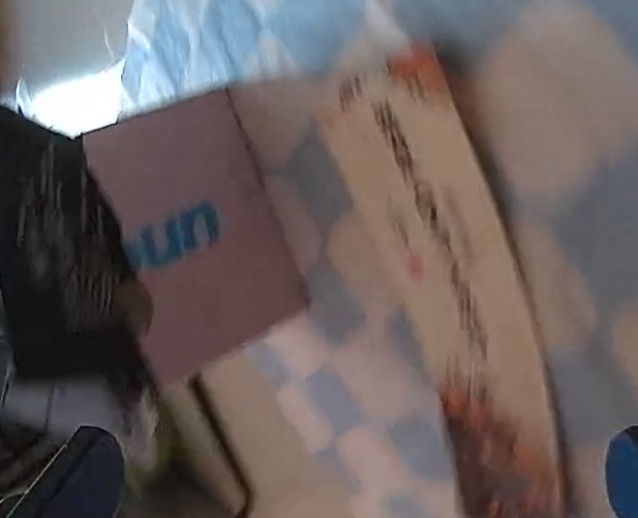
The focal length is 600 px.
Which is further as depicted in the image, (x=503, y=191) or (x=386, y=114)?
(x=386, y=114)

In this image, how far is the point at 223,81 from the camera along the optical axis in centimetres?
35.4

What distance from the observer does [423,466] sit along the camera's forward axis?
1.159 feet

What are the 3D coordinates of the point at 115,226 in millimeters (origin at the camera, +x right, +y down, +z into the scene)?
(-112, -18, 315)

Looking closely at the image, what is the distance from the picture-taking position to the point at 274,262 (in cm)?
36.6

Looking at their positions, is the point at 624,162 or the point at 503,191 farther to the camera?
the point at 503,191

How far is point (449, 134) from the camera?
22.7 cm

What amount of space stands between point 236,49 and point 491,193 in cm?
18.2

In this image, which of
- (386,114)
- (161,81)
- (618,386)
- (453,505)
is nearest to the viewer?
(618,386)

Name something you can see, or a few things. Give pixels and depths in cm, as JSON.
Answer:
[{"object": "long box", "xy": [455, 287], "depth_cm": 26.4}, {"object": "pink box", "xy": [203, 238], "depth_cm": 34.2}]

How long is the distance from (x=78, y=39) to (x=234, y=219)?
0.360m

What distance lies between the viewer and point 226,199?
0.351 m

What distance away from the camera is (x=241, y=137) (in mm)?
357

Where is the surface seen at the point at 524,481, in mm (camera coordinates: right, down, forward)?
(102, 113, 273)

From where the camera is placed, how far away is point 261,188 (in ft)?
1.192

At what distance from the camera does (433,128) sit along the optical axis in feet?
0.763

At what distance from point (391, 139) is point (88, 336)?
18.1 centimetres

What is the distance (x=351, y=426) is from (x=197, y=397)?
0.330 metres
